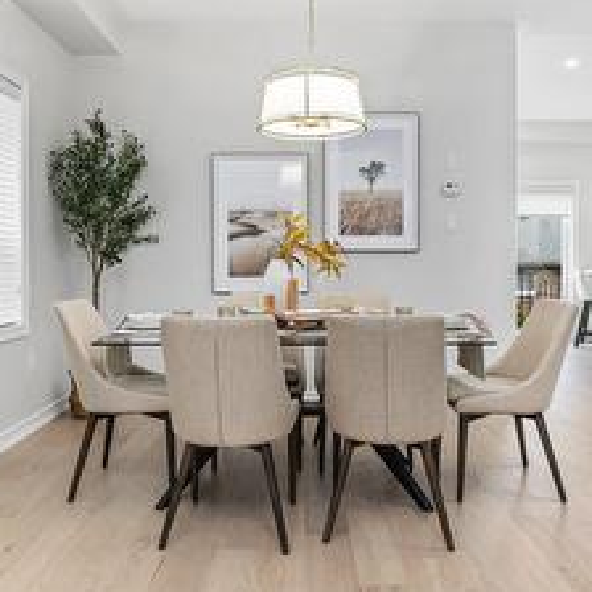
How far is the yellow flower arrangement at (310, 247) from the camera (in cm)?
312.5
